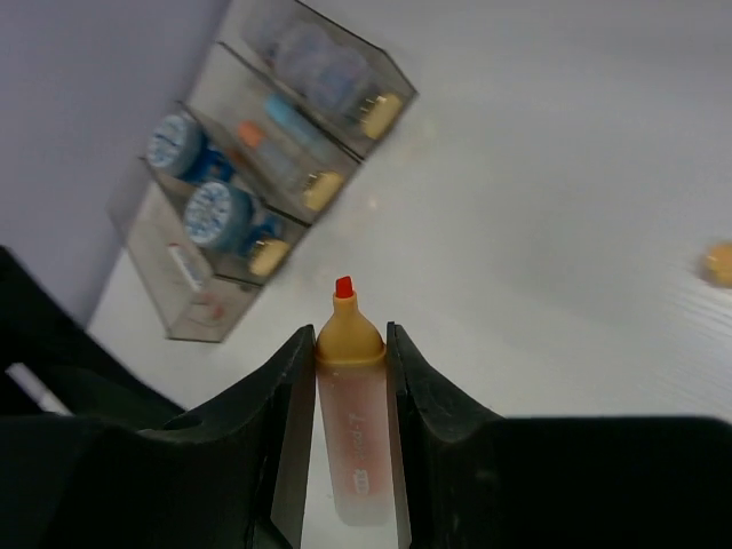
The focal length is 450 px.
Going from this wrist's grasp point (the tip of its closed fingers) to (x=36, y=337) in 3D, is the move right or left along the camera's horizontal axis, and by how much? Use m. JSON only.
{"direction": "left", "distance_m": 0.130}

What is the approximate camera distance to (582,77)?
0.330 metres

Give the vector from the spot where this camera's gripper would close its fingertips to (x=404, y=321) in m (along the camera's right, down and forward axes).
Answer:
(0.034, 0.016, 0.216)

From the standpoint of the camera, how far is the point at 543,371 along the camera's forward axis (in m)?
0.303

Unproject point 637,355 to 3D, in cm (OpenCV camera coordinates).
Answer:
(16.6, 4.8, 27.7)

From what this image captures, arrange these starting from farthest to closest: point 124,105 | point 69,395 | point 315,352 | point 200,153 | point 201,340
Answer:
point 124,105 → point 200,153 → point 201,340 → point 69,395 → point 315,352

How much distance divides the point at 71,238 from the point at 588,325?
603 millimetres

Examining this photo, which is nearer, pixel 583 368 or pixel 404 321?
pixel 583 368

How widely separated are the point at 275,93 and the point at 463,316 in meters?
0.320

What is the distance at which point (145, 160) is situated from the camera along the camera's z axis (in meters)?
0.514

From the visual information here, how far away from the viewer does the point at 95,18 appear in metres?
0.509

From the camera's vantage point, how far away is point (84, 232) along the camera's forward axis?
0.586 m

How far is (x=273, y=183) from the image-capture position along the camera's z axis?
1.562ft

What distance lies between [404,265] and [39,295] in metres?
0.253

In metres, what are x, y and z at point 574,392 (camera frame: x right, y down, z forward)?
(0.133, 0.074, 0.291)

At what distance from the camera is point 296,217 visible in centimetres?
41.6

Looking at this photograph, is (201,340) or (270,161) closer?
(201,340)

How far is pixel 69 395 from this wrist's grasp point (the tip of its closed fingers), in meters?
0.146

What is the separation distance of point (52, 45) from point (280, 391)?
23.07 inches

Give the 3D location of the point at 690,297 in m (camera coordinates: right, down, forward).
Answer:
(0.193, 0.012, 0.268)

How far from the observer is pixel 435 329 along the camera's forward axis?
1.149ft

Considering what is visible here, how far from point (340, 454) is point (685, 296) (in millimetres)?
234

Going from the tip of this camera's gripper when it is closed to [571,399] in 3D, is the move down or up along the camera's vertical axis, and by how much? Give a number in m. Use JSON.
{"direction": "down", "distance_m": 0.060}

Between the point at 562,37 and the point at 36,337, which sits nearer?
the point at 36,337

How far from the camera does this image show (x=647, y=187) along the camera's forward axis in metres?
0.293

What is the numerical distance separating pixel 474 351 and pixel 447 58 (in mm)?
256

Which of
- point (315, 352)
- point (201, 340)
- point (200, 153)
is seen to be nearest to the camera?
point (315, 352)
